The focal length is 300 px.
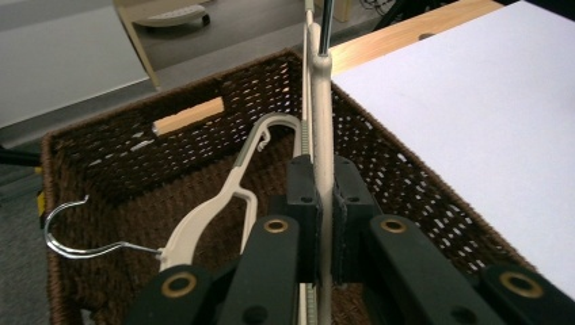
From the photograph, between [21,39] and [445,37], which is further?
[21,39]

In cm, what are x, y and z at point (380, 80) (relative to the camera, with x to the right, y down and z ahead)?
(15.2, -13.5, 48.2)

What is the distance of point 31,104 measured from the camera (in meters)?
1.176

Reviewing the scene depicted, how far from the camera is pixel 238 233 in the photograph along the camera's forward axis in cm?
32.0

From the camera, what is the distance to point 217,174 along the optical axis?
0.366 meters

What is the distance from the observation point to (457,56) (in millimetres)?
521

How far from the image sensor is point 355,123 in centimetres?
28.0

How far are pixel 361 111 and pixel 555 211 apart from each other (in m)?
0.269

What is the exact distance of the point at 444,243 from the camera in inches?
9.28

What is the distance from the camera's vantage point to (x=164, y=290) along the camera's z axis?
57mm

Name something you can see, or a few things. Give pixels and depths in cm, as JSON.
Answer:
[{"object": "bent metal hook", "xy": [77, 256], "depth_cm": 19.8}]

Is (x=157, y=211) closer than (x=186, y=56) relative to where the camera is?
Yes

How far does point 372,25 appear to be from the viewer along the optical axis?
68.29 inches

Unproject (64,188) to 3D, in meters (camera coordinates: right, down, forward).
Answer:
(-0.185, 0.022, 0.242)

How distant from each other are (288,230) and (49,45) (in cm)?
141.4

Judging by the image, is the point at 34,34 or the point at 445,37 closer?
the point at 445,37

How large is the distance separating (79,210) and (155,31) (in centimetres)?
182.4

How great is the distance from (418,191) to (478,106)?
29.3 centimetres
